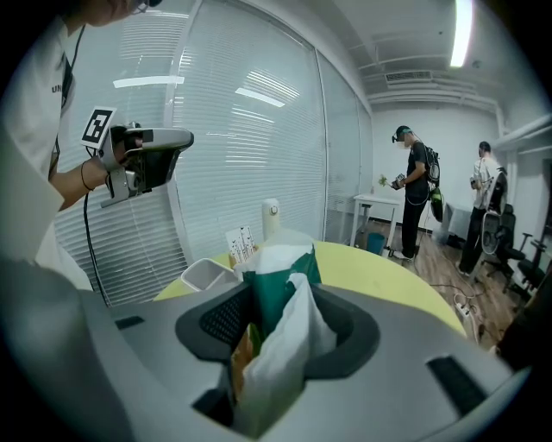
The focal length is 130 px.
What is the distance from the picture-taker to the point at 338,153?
116.2 centimetres

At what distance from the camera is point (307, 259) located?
0.338 feet

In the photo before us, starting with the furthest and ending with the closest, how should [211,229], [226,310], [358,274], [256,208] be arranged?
[256,208] > [211,229] > [358,274] > [226,310]

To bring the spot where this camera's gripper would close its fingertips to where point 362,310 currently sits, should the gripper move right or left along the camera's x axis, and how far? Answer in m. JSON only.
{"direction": "right", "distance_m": 0.054}

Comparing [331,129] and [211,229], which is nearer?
[211,229]

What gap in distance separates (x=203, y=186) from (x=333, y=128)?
4.125 feet

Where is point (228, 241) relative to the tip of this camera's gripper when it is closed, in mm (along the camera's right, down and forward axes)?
(-128, 8, 264)

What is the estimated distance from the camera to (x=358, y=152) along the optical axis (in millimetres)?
1575

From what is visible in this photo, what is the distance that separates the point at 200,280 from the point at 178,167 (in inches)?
16.30

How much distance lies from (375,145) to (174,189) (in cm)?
349.1

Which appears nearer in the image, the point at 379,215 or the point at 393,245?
the point at 393,245

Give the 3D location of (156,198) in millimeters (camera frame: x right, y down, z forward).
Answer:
(-428, -83, 372)

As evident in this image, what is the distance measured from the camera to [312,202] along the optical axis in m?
1.02

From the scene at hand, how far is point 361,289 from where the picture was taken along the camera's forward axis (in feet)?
0.97

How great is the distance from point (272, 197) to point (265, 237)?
0.35 m

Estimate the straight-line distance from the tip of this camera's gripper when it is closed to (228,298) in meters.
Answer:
0.04

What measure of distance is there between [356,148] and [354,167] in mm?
322

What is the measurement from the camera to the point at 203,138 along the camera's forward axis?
443 millimetres

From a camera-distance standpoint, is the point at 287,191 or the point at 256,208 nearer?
the point at 256,208

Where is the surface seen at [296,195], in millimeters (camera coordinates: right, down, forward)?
(149, -174, 874)

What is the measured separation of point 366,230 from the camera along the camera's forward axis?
2291 millimetres

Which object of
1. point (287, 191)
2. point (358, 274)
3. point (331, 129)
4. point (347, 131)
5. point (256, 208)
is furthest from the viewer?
point (347, 131)

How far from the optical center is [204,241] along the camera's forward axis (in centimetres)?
53.9

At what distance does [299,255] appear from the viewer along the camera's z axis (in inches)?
3.95

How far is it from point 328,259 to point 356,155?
180.5cm

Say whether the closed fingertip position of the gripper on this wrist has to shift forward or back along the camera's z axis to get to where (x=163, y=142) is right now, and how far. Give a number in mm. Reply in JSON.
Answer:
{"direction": "forward", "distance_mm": 26}

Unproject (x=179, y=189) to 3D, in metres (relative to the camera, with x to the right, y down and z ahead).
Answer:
(-0.366, -0.121, 0.431)
